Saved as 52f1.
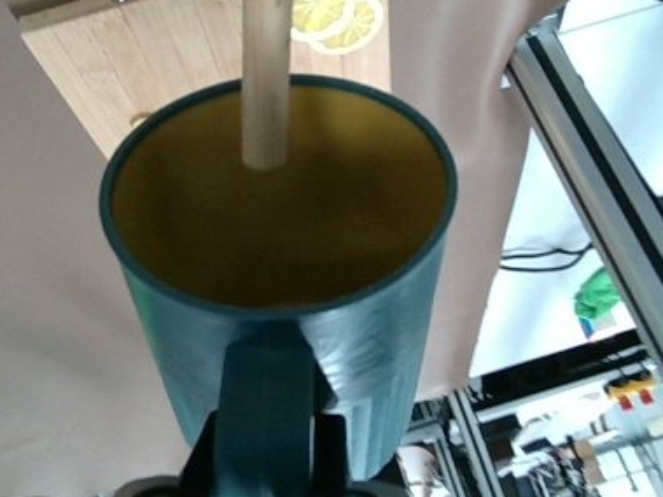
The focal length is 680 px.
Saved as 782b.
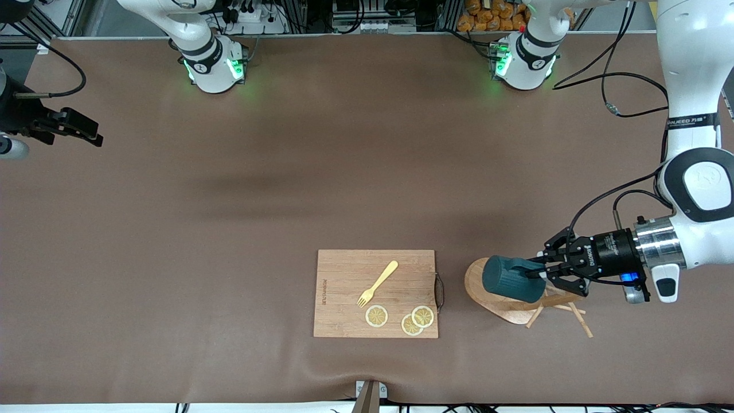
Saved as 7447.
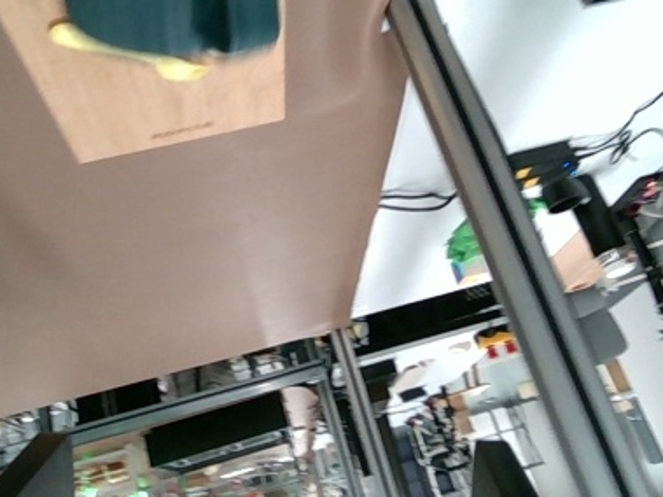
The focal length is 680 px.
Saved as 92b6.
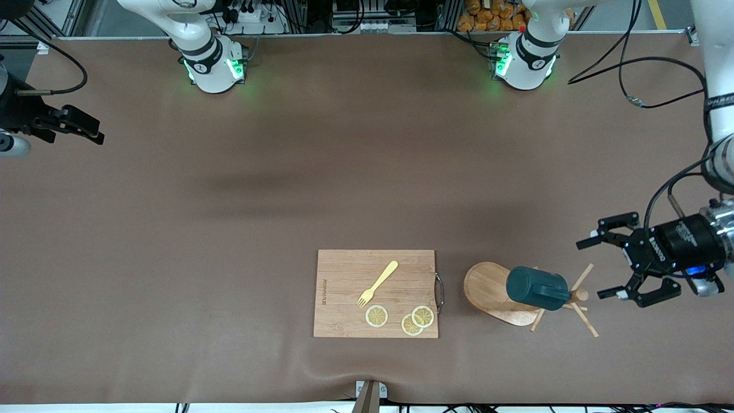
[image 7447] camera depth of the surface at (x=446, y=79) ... 61.2 centimeters
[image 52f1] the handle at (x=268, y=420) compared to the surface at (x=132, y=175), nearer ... The handle at (x=268, y=420)
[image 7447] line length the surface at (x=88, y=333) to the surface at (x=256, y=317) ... 37.1 centimeters
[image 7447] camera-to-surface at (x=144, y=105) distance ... 69.0 centimeters
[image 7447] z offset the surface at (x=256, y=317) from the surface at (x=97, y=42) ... 128.0 centimeters
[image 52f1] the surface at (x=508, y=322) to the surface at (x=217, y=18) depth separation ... 89.1 centimeters
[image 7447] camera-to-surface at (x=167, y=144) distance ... 78.3 centimeters
